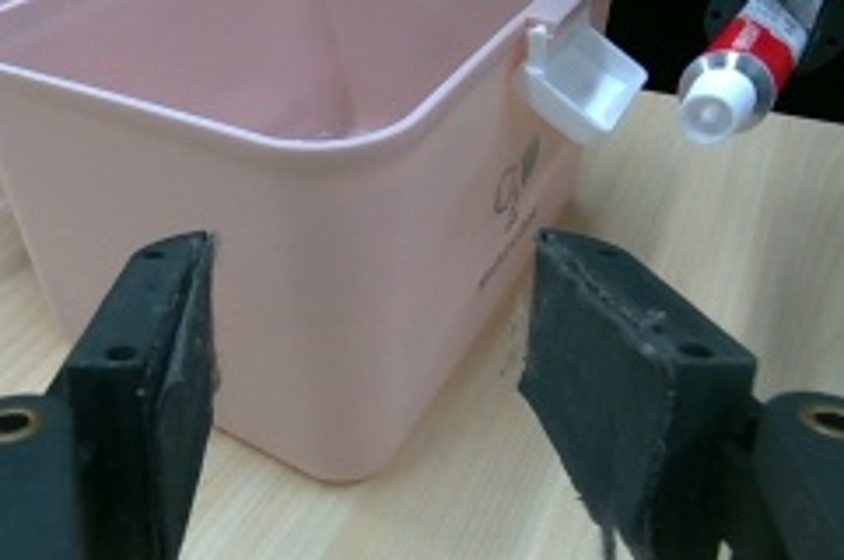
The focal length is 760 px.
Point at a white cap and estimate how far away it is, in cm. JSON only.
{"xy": [723, 96], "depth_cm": 17.6}
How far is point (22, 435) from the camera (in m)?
0.069
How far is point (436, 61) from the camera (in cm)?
38.0
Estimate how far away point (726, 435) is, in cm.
7.1
